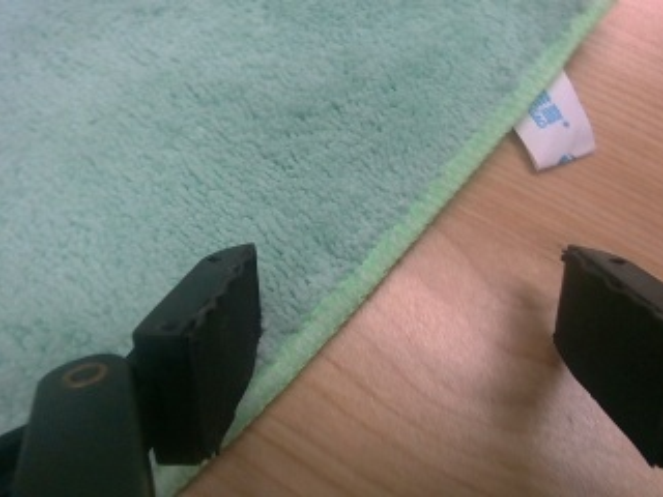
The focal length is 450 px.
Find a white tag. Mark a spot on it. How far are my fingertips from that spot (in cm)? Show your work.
Where the fingertips would meet: at (405, 282), depth: about 11.2 cm
White tag: at (556, 129), depth: about 12.9 cm
Forward = object depth - fingertip depth = 12.9 - 11.2 = 1.7 cm
Right of the fingertips: about 4.5 cm
Down from the fingertips: about -4.3 cm
Distance = sqrt(forward^2 + right^2 + down^2) = sqrt(1.7^2 + 4.5^2 + (-4.3)^2) = 6.5 cm
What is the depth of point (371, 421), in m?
0.10
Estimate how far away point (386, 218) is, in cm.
10.2
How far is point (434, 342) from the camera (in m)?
0.11
